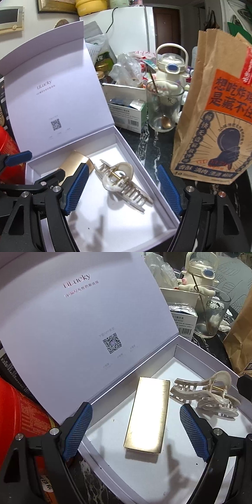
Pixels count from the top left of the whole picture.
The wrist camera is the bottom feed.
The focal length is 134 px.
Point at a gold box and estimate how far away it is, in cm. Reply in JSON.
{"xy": [147, 414], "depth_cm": 15.7}
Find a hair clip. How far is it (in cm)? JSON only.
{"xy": [207, 395], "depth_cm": 15.6}
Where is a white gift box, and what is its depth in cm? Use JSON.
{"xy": [205, 361], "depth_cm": 19.6}
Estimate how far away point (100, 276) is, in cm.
13.3
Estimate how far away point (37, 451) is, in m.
0.054
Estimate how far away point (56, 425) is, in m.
0.137
